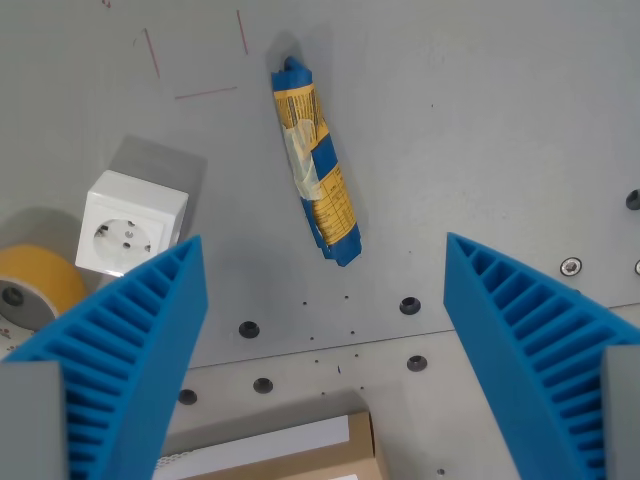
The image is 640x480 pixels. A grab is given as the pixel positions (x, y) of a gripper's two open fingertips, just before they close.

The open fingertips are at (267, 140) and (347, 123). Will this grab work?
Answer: Yes

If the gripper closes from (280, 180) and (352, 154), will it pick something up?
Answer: Yes

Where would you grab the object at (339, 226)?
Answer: [[279, 174], [351, 153]]

